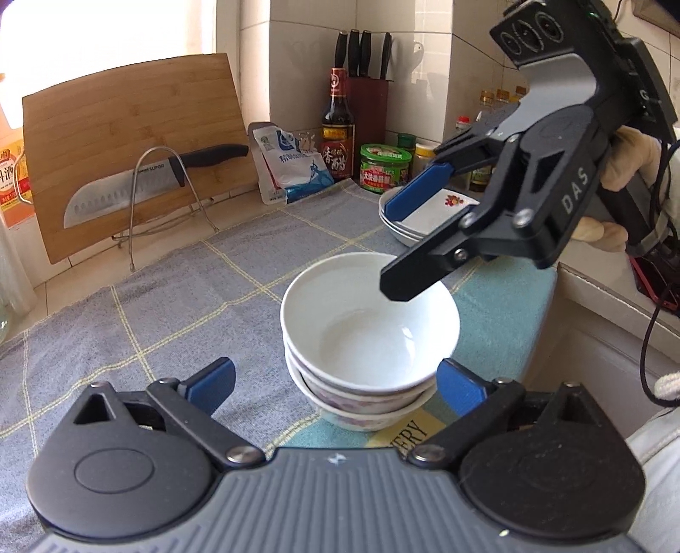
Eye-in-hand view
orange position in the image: Not in view.
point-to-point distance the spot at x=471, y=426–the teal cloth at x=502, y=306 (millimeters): 297
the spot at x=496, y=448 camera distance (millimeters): 53
